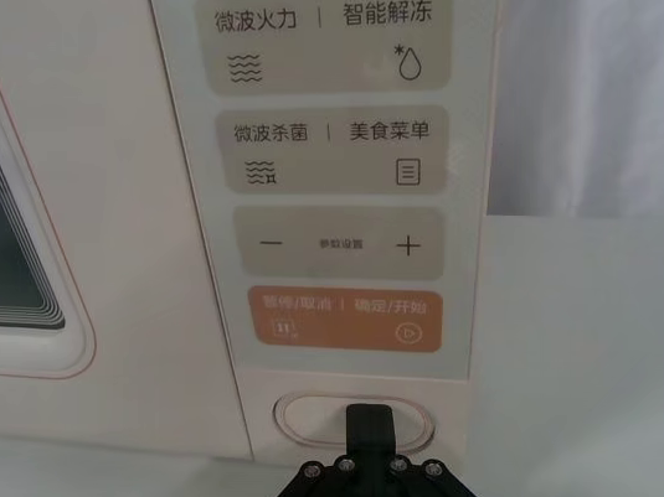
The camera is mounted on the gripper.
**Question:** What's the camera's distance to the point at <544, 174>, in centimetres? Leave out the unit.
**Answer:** 45.5

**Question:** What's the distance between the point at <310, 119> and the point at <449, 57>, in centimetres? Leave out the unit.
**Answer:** 3.6

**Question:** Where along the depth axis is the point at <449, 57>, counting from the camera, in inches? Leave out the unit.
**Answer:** 4.3

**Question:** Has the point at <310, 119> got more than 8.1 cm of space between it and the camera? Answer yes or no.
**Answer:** yes

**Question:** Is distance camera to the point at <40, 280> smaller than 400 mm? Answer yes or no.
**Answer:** yes

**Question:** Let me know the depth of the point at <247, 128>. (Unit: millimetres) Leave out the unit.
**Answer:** 125

